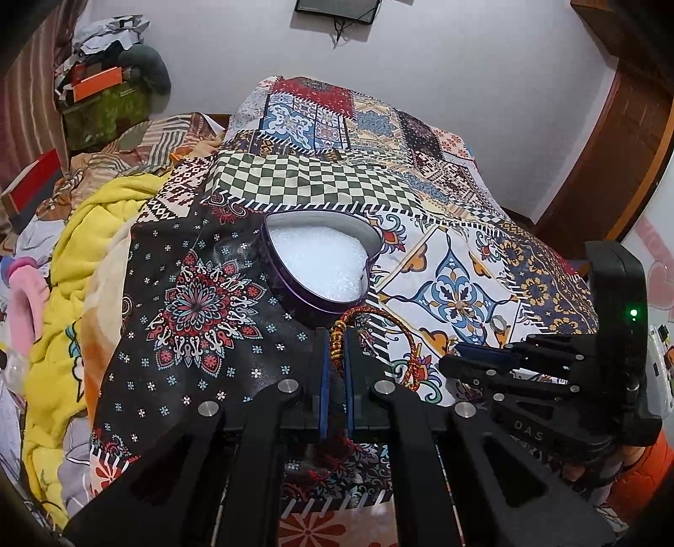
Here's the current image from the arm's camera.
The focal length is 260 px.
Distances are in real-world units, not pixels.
point-to-point distance pixel (246, 278)–pixel (350, 407): 15.0 cm
pixel (327, 53) to pixel (436, 375) straight line: 150.7 cm
camera range to pixel (394, 67): 108.2 cm
measured depth of pixel (436, 375): 17.9 cm
d(pixel (394, 67), pixel (341, 469)): 160.5 cm
depth at pixel (350, 407): 7.2 cm
depth of pixel (327, 53): 102.0 cm
